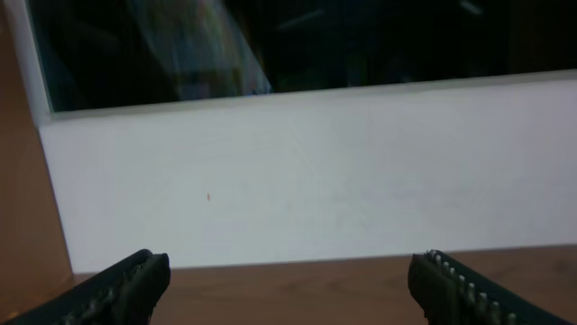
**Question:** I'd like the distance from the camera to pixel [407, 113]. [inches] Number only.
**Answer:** 24

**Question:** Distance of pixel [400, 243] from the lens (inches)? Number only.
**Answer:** 26

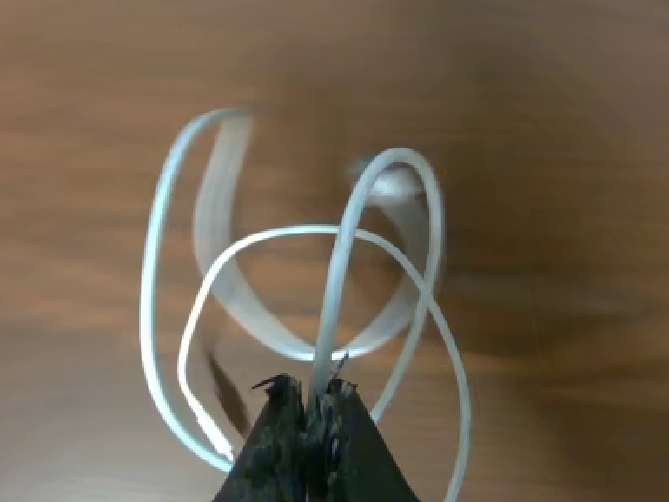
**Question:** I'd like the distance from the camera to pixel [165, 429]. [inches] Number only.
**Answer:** 9

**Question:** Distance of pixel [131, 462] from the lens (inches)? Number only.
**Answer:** 9

